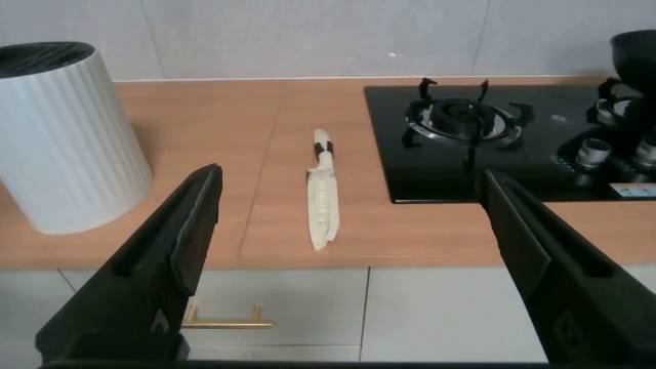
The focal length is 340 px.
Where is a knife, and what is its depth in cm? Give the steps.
Pixel: (322, 192)
Opposite edges: (306, 190), (337, 189)
Size in the image = √((337 - 306)² + (190 - 189)²) = 31 px
True size ≈ 4.5 cm
Depth = focal length × true size / size in the image = 340 × 4.5 / 31 = 49.4 cm
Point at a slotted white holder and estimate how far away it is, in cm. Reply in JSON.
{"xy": [62, 133], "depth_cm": 36.2}
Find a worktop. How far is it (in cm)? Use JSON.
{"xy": [205, 122], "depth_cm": 67.4}
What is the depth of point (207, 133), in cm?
63.7
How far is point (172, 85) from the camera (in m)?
0.82
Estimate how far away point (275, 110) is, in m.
0.72
